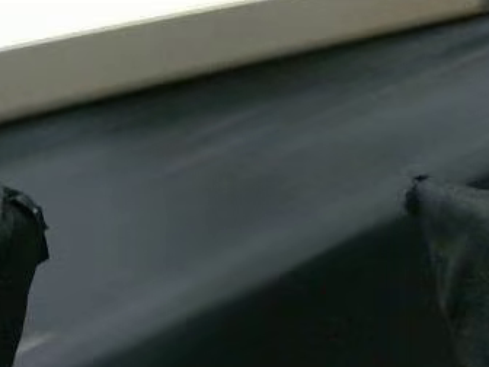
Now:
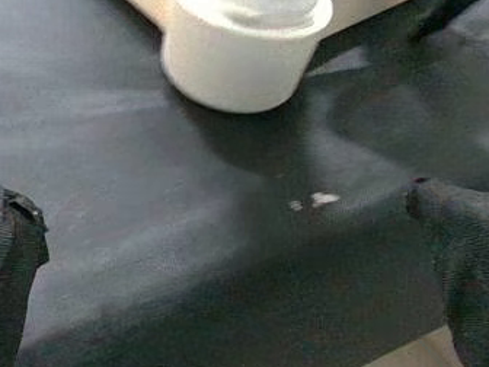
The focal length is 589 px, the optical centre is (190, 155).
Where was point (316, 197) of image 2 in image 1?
out of view
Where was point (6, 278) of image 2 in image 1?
on the gripper
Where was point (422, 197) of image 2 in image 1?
on the gripper
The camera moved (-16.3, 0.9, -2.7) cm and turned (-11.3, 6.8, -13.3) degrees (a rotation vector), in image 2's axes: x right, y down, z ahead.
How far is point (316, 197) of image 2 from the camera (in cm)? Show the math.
In image 1: out of view, so can't triangulate
Depth: about 19.2 cm
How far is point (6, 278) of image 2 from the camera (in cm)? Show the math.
In image 1: it moves with the camera, so can't triangulate
Depth: about 8.5 cm
